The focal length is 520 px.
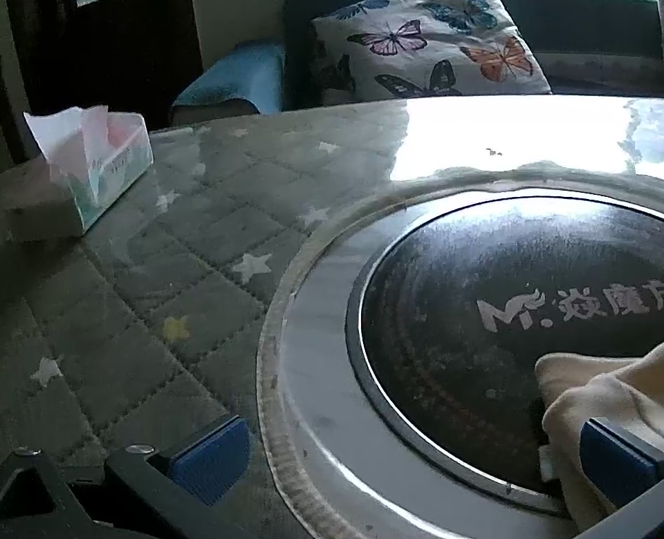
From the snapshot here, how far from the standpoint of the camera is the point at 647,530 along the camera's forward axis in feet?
0.192

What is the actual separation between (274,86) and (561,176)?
3.916 feet

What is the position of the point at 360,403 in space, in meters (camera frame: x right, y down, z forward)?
(0.011, 0.056, 0.212)

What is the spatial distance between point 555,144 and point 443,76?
3.523ft

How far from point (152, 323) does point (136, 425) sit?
0.071 meters

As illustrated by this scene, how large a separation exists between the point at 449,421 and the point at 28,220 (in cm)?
35.4

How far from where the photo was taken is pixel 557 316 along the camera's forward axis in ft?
0.774

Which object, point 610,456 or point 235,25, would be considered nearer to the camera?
point 610,456

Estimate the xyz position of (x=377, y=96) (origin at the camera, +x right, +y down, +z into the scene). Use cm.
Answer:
(11.5, -48.1, 137.5)

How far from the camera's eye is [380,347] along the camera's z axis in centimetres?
23.8

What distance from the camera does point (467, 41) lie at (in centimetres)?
140.4

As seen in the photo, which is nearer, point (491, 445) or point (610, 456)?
point (610, 456)

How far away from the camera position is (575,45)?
159.6 centimetres

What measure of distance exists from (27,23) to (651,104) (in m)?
2.398

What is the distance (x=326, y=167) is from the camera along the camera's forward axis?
402 millimetres

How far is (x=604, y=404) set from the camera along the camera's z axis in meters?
0.158

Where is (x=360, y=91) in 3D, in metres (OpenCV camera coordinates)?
(0.070, -0.506, 1.407)

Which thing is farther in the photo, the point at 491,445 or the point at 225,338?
the point at 225,338

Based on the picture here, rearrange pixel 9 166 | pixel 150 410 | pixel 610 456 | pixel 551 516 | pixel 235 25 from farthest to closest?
1. pixel 9 166
2. pixel 235 25
3. pixel 150 410
4. pixel 551 516
5. pixel 610 456

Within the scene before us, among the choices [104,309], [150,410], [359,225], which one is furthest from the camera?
[359,225]

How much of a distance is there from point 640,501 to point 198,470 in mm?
93

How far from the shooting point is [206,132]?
51.8 centimetres

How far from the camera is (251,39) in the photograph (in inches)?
70.93
